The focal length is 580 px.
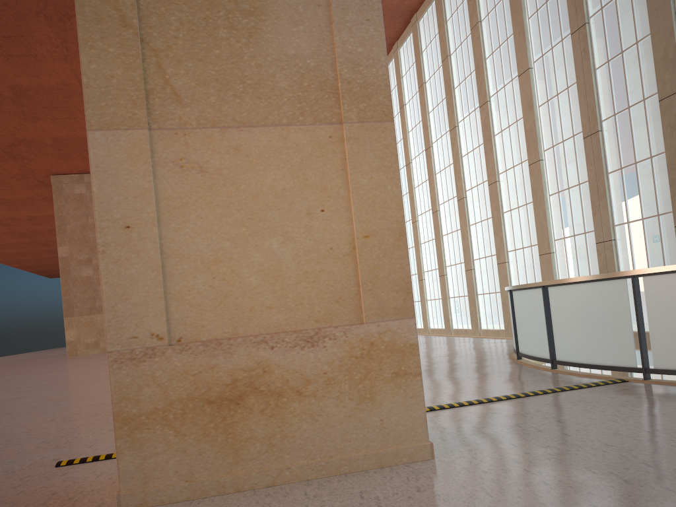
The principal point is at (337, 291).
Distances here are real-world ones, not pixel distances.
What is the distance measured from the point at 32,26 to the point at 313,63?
2970 centimetres

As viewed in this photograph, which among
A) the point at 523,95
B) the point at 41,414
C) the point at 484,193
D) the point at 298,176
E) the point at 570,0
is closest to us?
the point at 298,176

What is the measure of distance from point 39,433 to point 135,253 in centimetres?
665

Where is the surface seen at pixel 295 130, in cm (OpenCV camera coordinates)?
(-43, -163, 591)

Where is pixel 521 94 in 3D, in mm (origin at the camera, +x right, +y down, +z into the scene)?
(7103, -7641, 22651)

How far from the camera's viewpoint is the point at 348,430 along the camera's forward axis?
19.1 ft

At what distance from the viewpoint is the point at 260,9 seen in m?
5.90

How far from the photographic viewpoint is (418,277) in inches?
1383

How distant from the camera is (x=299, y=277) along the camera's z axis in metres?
5.83

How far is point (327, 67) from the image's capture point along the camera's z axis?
19.8 feet

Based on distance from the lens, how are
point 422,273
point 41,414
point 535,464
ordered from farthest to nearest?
point 422,273 → point 41,414 → point 535,464

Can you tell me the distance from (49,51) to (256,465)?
33601 millimetres

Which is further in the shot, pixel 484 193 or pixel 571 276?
pixel 484 193

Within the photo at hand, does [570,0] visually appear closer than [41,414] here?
No

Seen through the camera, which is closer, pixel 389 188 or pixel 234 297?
pixel 234 297

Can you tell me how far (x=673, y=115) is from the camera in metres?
15.7

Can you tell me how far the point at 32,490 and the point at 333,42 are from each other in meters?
5.82

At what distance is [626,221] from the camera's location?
17972 mm

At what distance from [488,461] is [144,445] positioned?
10.7 ft

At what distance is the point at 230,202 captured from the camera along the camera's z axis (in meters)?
5.73

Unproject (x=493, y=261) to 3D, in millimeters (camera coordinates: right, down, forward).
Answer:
(7007, -1384, 26329)

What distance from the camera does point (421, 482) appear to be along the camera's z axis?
207 inches

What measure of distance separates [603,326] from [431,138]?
2340 cm
